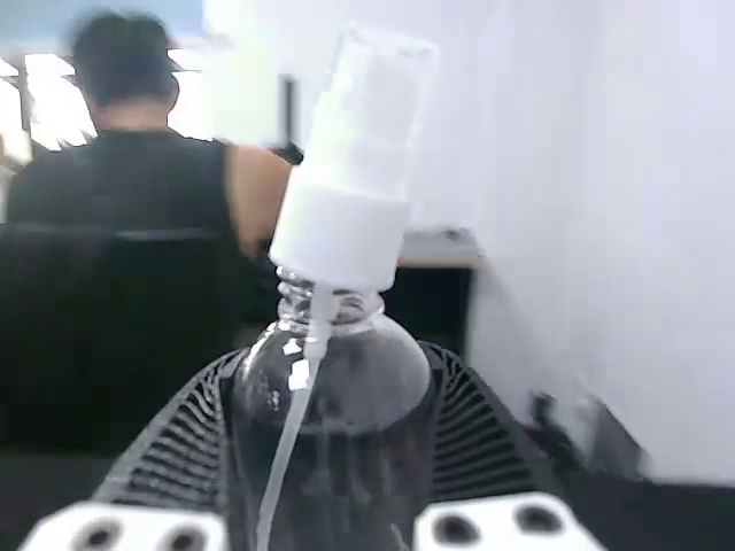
what is distance of point <691, 396> to the camera
Measure in centimetres. Write numbers in words. Eighty-six centimetres
What is the Euclidean distance between point <524, 193> and point <323, 69> in centimetres? Write numbers in words. Eighty-two centimetres
How much more distant than point <604, 260> is point <524, 193> in centimetres? Write numbers in words. Thirty-eight centimetres
Of point <432, 299> and point <637, 358>, which one is farther from the camera? Point <432, 299>
